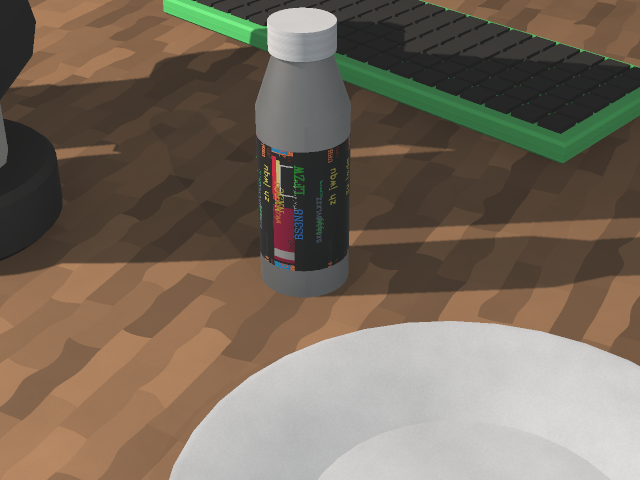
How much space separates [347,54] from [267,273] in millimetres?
253

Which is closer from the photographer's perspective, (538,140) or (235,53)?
(538,140)

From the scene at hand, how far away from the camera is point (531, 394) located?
44.4cm

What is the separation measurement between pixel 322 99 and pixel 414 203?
0.458ft

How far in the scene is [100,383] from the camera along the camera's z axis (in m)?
0.467

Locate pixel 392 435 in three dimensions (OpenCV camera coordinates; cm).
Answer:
(2.9, 7.7, 43.2)

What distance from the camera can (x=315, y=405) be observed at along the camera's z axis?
1.430 ft

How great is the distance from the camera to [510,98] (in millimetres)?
669

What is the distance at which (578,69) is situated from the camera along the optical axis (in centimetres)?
70.6

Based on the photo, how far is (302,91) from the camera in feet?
1.537

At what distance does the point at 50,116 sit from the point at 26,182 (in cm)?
15.3

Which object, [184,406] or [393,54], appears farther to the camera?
[393,54]

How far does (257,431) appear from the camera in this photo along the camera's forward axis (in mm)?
420

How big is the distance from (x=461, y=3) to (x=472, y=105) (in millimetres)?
217

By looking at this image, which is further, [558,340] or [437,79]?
[437,79]

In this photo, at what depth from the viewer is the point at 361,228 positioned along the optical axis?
0.573 meters

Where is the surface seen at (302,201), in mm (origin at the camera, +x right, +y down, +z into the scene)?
(-8, -17, 492)

